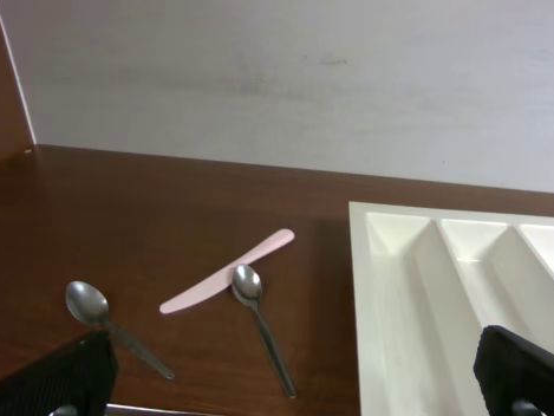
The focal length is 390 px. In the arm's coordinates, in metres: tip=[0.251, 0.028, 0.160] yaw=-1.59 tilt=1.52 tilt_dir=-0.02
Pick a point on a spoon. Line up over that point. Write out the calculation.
Spoon: pixel (86, 300)
Spot straight below the gripper: below the image
Offset right in the image ≈ -0.170 m
Offset up in the image ≈ 0.176 m
Image right, in the arm's axes = (cos(yaw), sin(yaw)) = (cos(-1.59), sin(-1.59)) = (-0.019, -1.000)
Image up, in the arm's axes = (-sin(yaw), cos(yaw)) = (1.000, -0.019)
Move = offset right · image right + offset up · image up = -0.170 · (-0.019, -1.000) + 0.176 · (1.000, -0.019) = (0.179, 0.167) m
New position = tip + move = (0.251, 0.028) + (0.179, 0.167) = (0.430, 0.195) m
Length of the move = √(0.179² + 0.167²) = 0.245 m
Lined up before the move (within 0.02 m)? 0.245 ≥ 0.02, so no
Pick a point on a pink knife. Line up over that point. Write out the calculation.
Pink knife: pixel (212, 285)
Spot straight below the gripper: below the image
Offset right in the image ≈ -0.075 m
Offset up in the image ≈ 0.221 m
Image right, in the arm's axes = (cos(yaw), sin(yaw)) = (cos(-1.59), sin(-1.59)) = (-0.019, -1.000)
Image up, in the arm's axes = (-sin(yaw), cos(yaw)) = (1.000, -0.019)
Move = offset right · image right + offset up · image up = -0.075 · (-0.019, -1.000) + 0.221 · (1.000, -0.019) = (0.222, 0.071) m
New position = tip + move = (0.251, 0.028) + (0.222, 0.071) = (0.473, 0.099) m
Length of the move = √(0.222² + 0.071²) = 0.233 m
Lined up before the move (within 0.02 m)? 0.233 ≥ 0.02, so no
